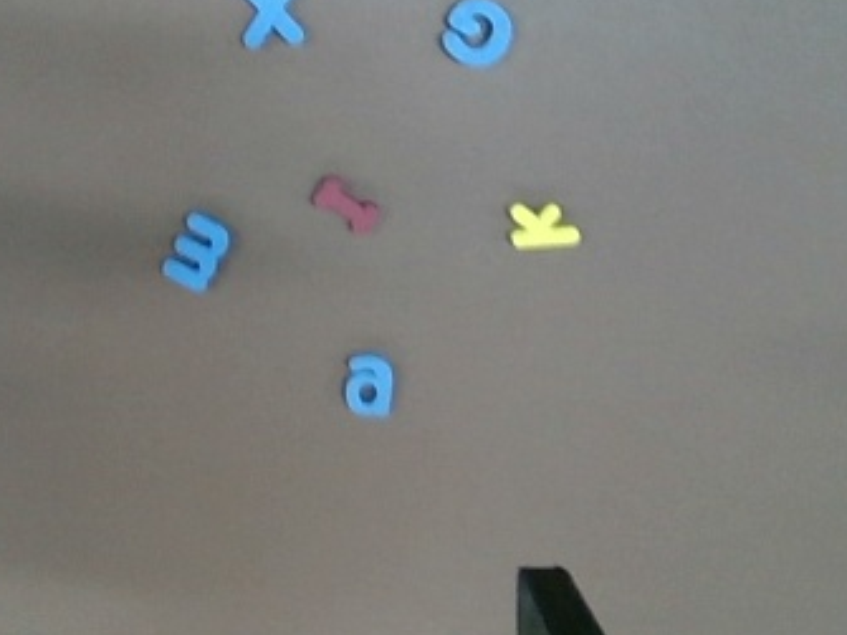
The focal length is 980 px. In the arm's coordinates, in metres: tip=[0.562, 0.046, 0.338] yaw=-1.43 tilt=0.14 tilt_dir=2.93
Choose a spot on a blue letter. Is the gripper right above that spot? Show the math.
Blue letter: pixel (479, 34)
Going straight down, the gripper lands at: (301, 181)
Offset right in the image ≈ 0.086 m
Offset up in the image ≈ 0.072 m
Image right, in the arm's axes = (cos(yaw), sin(yaw)) = (cos(-1.43), sin(-1.43)) = (0.140, -0.990)
Image up, in the arm's axes = (-sin(yaw), cos(yaw)) = (0.990, 0.140)
Move = offset right × image right + offset up × image up = 0.086 × (0.140, -0.990) + 0.072 × (0.990, 0.140) = (0.083, -0.075) m
Goal = tip + move = (0.562, 0.046) + (0.083, -0.075) = (0.645, -0.029) m
Length of the move = √(0.083² + (-0.075)²) = 0.112 m
Lined up (within 0.02 m)? 0.112 ≥ 0.02, so no
